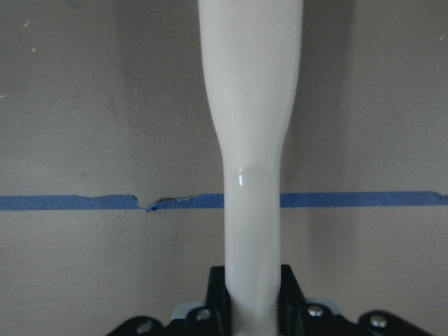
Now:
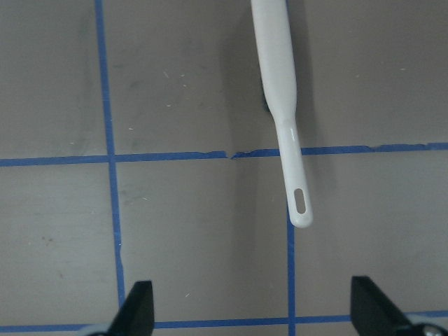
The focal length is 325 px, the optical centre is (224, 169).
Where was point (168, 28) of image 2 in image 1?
out of view
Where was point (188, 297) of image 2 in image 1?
out of view
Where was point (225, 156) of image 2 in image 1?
[135, 205]
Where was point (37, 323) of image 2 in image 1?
out of view
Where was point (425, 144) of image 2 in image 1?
out of view
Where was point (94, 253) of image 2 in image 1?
out of view
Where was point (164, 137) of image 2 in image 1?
[1, 164]
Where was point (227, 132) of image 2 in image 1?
[137, 157]
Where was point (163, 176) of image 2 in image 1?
[12, 239]
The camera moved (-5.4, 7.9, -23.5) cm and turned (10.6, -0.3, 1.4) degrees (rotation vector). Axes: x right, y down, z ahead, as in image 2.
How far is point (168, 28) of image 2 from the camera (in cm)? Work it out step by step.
In image 1: out of view, so can't triangulate
Estimated depth ≈ 41.3 cm
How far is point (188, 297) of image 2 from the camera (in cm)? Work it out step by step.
In image 1: out of view, so can't triangulate
Estimated depth ≈ 45.4 cm
